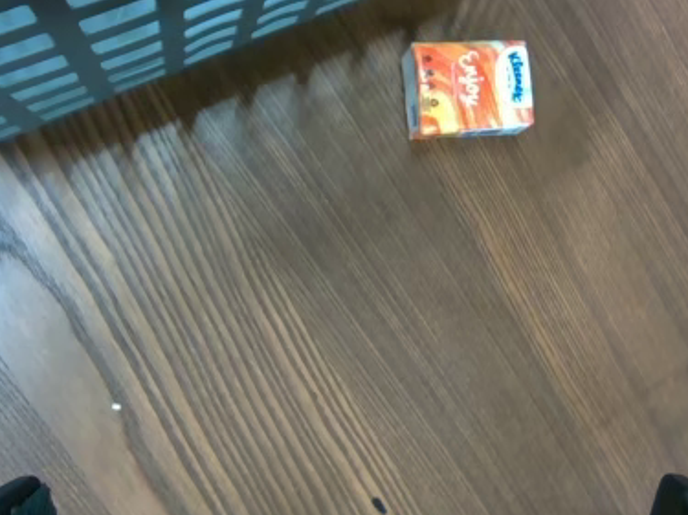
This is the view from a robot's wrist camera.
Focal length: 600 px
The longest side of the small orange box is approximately 77 millimeters.
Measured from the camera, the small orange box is 346 millimeters away.
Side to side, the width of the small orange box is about 52 millimeters.
